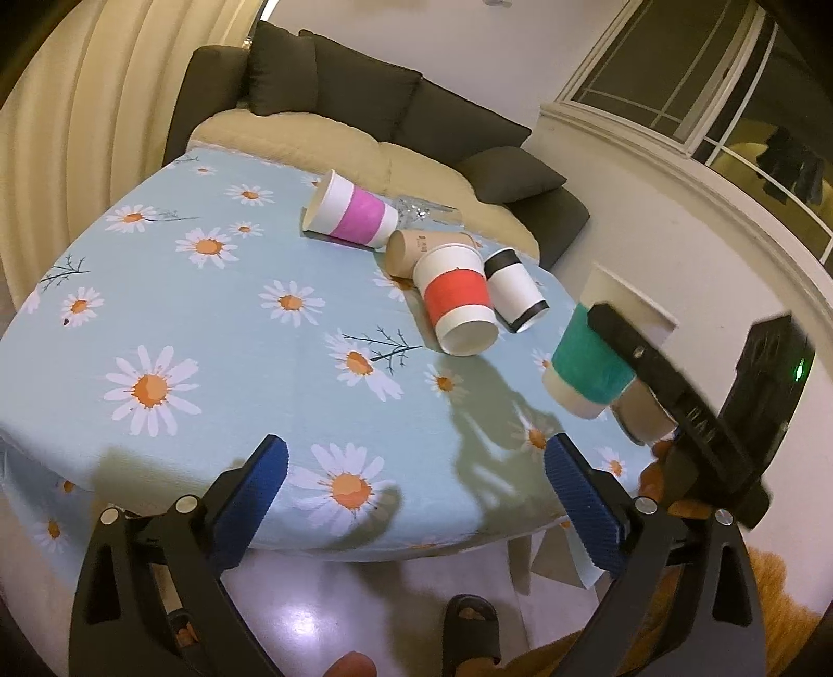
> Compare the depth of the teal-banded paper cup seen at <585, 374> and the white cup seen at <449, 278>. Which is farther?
the white cup
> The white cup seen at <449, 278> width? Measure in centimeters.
5.9 centimeters
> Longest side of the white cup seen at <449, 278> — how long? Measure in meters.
0.110 meters
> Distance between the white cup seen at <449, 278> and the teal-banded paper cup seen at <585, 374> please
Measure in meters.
0.152 meters
